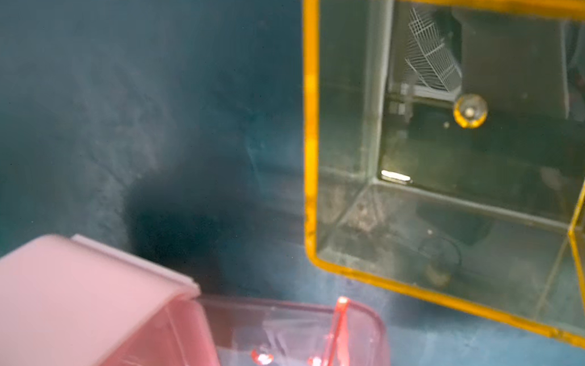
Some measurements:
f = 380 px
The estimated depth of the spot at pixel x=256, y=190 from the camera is 11 cm.
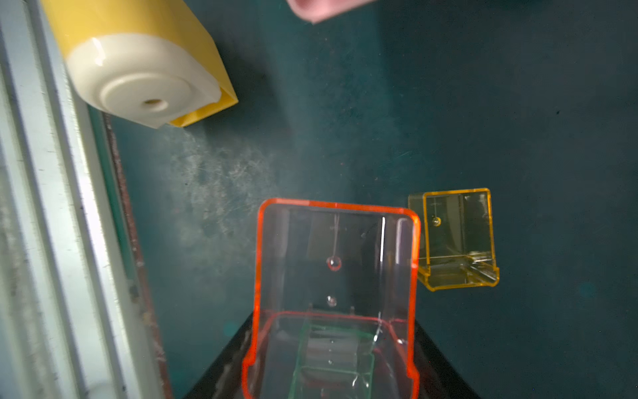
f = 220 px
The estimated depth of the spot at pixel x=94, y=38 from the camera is 9 cm.
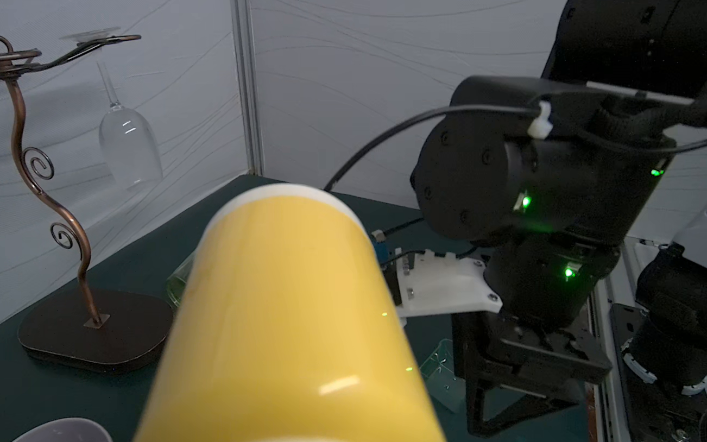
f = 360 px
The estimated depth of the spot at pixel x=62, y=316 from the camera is 45 cm.
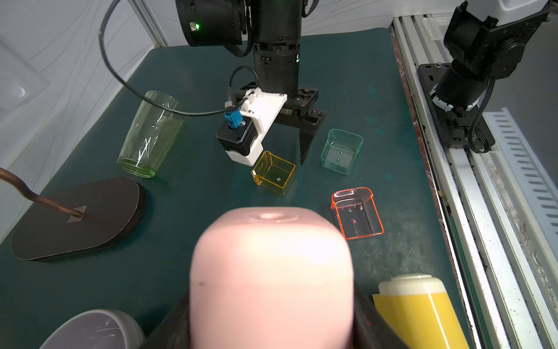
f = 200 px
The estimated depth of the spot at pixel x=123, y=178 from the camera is 36 cm.
